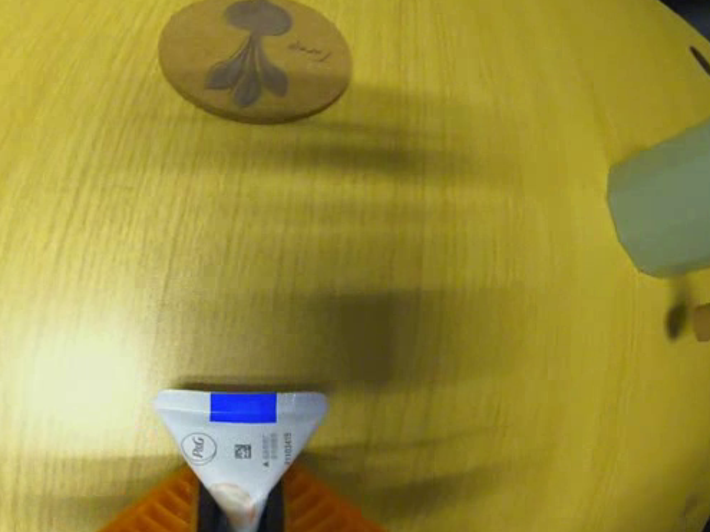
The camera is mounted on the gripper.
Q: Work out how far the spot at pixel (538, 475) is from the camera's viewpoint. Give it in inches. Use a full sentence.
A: The spot at pixel (538, 475) has a depth from the camera of 6.7 in.
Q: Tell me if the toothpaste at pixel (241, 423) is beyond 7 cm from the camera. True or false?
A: True
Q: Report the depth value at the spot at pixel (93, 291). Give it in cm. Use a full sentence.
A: The spot at pixel (93, 291) lies at roughly 12.1 cm from the camera.
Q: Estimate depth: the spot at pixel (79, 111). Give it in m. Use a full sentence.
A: From where the picture was taken, the spot at pixel (79, 111) is about 0.127 m away.
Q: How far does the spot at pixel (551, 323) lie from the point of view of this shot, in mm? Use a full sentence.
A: The estimated depth of the spot at pixel (551, 323) from the camera is 183 mm.
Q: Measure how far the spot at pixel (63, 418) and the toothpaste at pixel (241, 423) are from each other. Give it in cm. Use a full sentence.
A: distance from the spot at pixel (63, 418) to the toothpaste at pixel (241, 423) is roughly 5.7 cm
